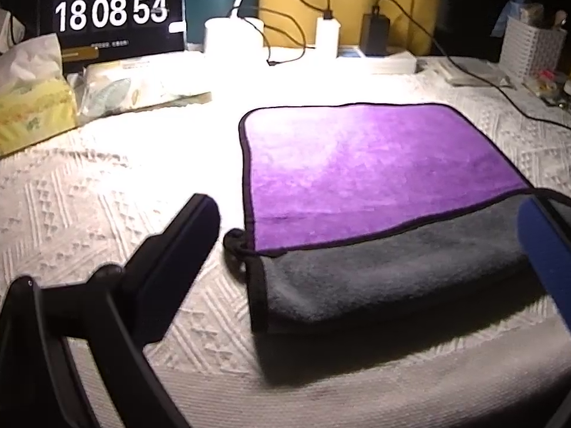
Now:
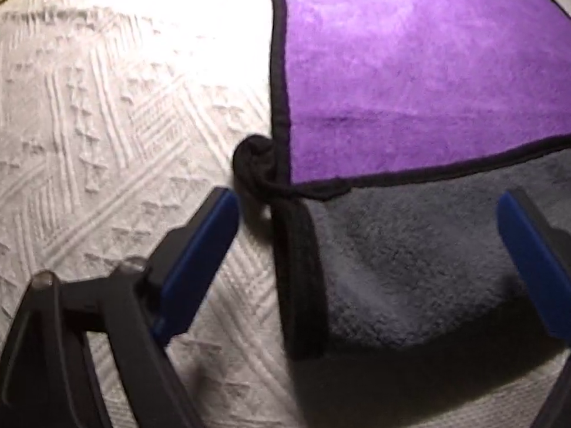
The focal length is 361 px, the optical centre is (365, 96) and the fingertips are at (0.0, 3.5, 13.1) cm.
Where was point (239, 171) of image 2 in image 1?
[227, 245]
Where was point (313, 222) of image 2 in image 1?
[264, 266]
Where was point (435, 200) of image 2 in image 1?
[335, 256]
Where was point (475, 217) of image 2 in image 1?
[360, 264]
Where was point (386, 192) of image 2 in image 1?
[306, 252]
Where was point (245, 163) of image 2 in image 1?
[229, 241]
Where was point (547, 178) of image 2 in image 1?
[419, 241]
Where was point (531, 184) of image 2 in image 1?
[405, 245]
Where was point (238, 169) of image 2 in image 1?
[226, 245]
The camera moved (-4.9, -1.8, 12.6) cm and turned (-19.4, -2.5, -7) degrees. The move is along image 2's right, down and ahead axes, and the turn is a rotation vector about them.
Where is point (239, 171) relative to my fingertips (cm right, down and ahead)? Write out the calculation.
In image 1: (227, 245)
Lens distortion: too large to triangulate
Estimated depth ≈ 14.0 cm
Right of the camera ≈ -5.2 cm
Down from the camera ≈ 3.1 cm
From the fingertips = (right, down, depth) - fingertips = (-5.2, 3.1, 14.0) - (0.0, 3.5, 13.1) = (-5.2, -0.4, 0.9) cm
Between the fingers? no
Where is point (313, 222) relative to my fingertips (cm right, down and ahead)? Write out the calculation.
In image 1: (264, 266)
Lens distortion: too large to triangulate
Estimated depth ≈ 12.0 cm
Right of the camera ≈ -1.8 cm
Down from the camera ≈ 4.4 cm
From the fingertips = (right, down, depth) - fingertips = (-1.8, 4.4, 12.0) - (0.0, 3.5, 13.1) = (-1.8, 0.9, -1.1) cm
Between the fingers? yes
